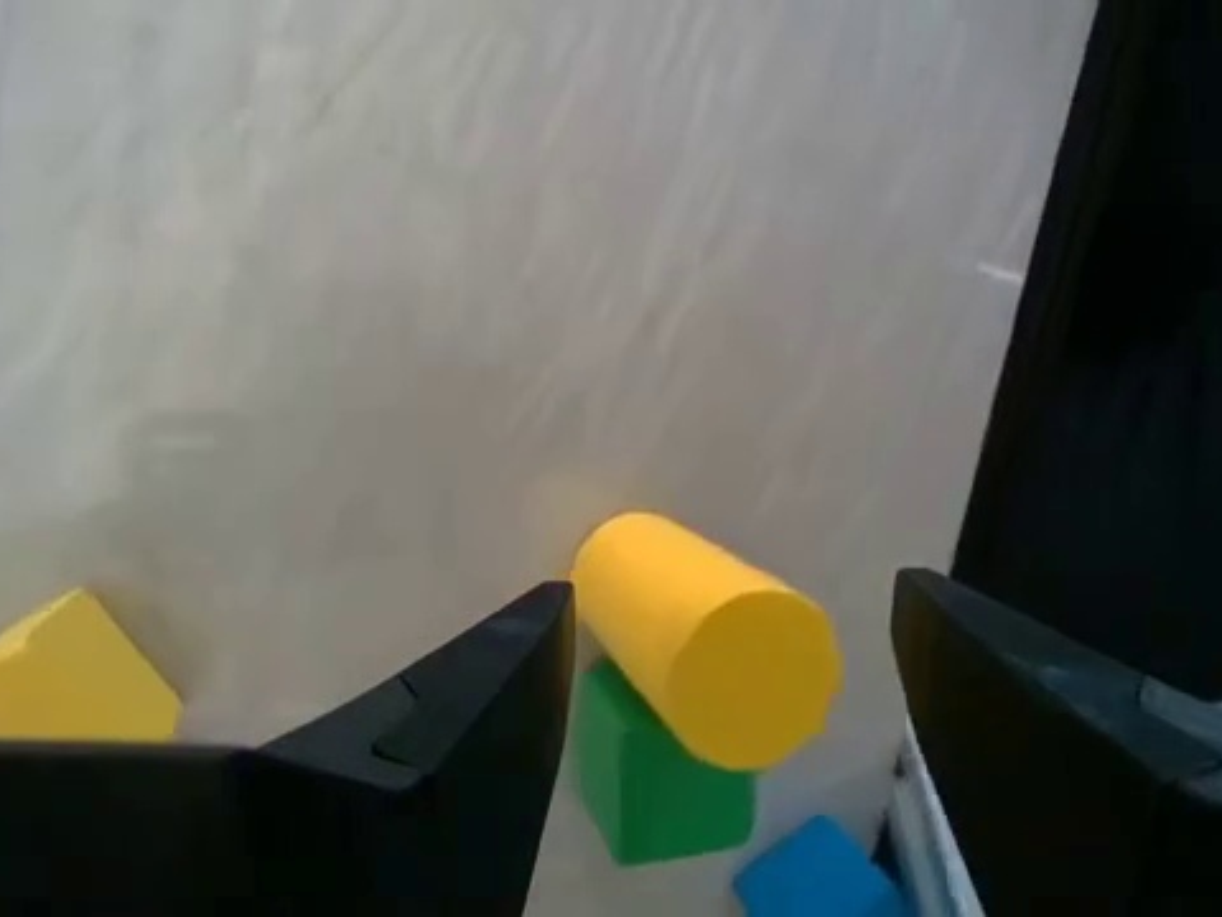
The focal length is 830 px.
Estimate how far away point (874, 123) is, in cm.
18.5
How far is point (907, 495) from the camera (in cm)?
20.3
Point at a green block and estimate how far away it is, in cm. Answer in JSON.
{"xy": [668, 803], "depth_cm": 16.1}
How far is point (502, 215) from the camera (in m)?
0.163
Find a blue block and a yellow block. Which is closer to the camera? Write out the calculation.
Blue block: at (810, 877), depth ≈ 19.6 cm
Yellow block: at (714, 635), depth ≈ 12.9 cm
Compare the depths: 12.9 < 19.6
Closer to the camera: yellow block
